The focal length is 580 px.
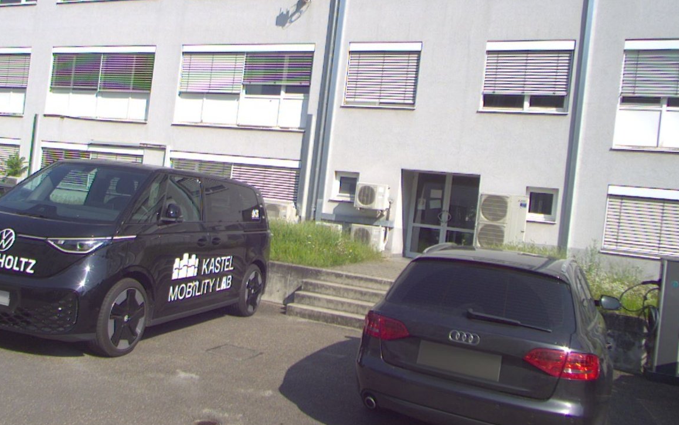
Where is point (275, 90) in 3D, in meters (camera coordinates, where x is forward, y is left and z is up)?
(17.58, 2.00, 3.59)

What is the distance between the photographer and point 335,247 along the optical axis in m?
11.4

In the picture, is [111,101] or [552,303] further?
[111,101]

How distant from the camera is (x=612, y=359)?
4.24 meters

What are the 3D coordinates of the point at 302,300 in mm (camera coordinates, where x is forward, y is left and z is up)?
(8948, 597, -1307)

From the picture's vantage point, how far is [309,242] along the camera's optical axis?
1058 cm

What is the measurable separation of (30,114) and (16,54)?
2.24 m

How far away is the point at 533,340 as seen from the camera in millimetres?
3694

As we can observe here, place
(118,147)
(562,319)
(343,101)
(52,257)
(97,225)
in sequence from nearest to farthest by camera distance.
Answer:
(562,319), (52,257), (97,225), (343,101), (118,147)

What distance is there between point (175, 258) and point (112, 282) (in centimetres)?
95

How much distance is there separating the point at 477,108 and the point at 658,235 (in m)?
4.63

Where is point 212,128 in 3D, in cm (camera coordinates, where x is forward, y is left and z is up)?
(1647, 370, 233)

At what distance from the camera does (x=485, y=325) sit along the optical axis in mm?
3883

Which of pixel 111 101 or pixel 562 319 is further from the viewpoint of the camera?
pixel 111 101

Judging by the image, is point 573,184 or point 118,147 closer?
point 573,184

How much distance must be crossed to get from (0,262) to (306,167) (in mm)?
10704

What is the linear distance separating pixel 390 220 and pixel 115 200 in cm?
845

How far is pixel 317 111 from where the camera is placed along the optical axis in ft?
50.8

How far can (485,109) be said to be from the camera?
14.3 meters

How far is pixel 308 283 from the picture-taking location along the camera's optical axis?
918 centimetres

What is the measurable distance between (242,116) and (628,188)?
977 cm

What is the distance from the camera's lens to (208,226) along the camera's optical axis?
272 inches

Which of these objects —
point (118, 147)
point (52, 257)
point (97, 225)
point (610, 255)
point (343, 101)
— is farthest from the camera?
point (118, 147)
